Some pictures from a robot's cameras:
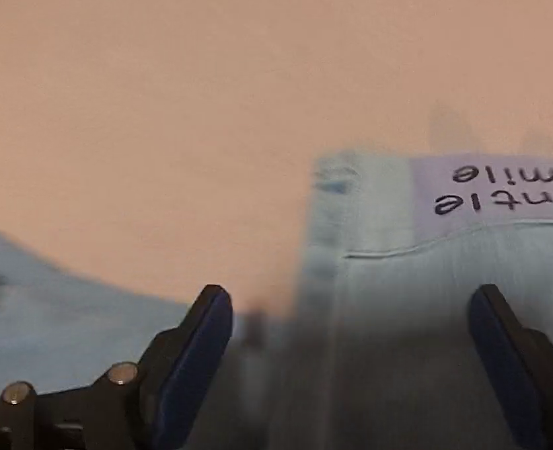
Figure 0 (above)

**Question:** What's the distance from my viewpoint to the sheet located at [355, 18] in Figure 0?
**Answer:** approx. 216mm

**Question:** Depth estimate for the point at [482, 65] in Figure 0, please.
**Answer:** approx. 182mm

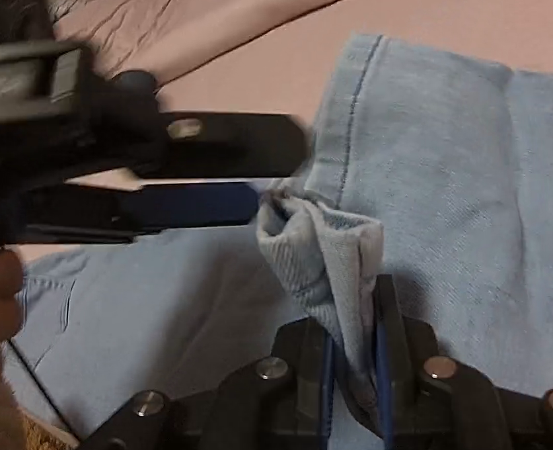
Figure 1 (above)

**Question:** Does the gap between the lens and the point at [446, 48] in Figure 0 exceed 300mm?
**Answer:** no

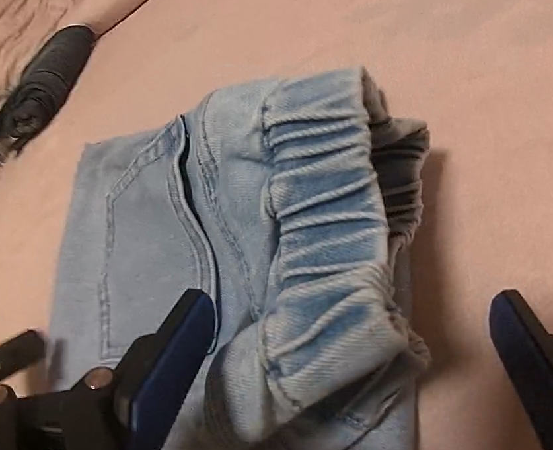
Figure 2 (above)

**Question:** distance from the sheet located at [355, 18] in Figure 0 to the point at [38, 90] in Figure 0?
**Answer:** approx. 223mm

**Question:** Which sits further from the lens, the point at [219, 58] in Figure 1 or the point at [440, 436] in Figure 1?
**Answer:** the point at [219, 58] in Figure 1

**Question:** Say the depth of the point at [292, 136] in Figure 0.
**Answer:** approx. 185mm

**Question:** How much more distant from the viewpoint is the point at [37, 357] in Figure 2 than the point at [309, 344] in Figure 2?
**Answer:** approx. 107mm

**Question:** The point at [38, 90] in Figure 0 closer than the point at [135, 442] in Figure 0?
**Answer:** no

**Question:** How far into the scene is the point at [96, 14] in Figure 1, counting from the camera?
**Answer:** approx. 1107mm

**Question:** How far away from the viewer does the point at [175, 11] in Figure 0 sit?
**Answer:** approx. 252mm

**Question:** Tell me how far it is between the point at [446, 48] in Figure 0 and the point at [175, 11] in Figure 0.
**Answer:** approx. 185mm

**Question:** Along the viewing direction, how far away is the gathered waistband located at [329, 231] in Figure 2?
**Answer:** approx. 109mm

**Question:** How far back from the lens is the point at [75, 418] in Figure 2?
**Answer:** approx. 66mm

